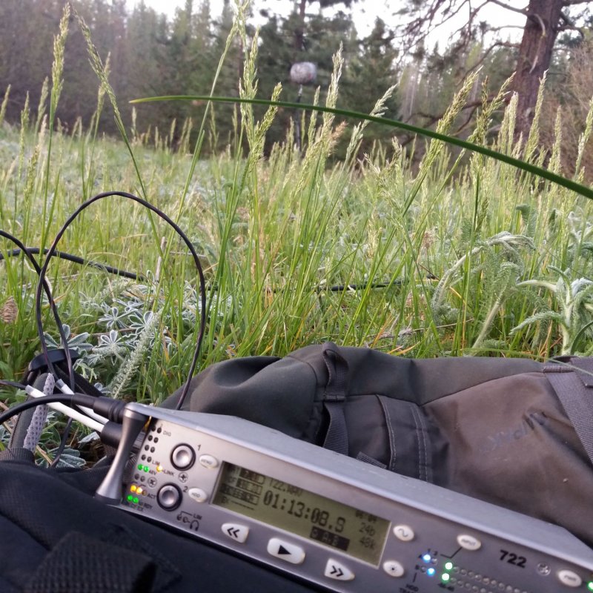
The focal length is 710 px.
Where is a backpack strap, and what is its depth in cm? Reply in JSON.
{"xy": [336, 398], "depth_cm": 41.1}
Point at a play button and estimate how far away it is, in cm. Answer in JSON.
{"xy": [285, 551], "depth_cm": 31.1}
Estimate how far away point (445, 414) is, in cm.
42.2
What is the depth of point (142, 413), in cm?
32.9
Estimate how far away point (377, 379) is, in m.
0.432
